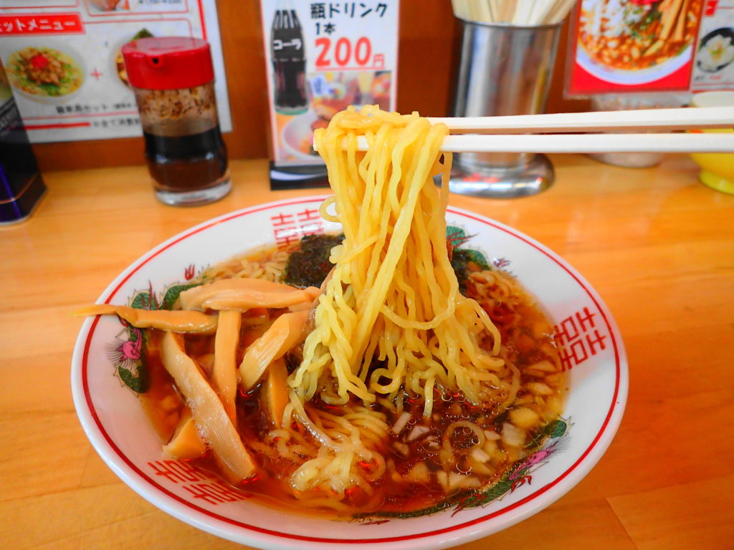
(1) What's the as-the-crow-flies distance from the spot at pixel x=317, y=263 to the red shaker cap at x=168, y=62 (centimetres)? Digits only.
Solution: 17.8
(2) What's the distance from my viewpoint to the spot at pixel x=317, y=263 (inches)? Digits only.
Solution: 17.7
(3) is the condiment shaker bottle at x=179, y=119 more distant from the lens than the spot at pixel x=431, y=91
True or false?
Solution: False
